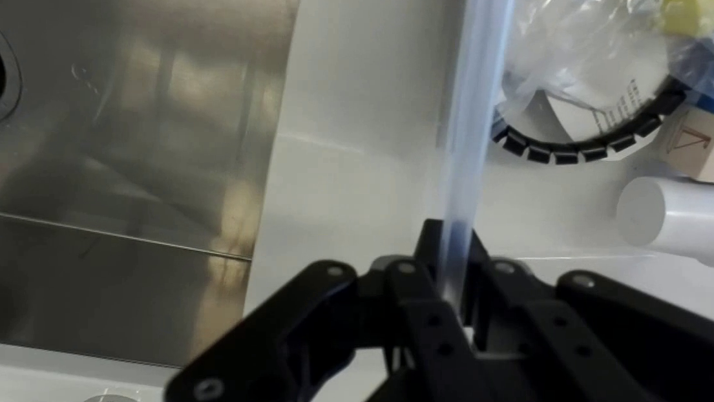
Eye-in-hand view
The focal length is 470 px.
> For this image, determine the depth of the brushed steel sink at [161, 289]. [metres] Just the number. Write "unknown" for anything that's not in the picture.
0.428
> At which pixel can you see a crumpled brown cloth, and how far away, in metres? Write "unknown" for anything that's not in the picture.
unknown
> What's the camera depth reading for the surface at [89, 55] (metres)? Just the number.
0.391
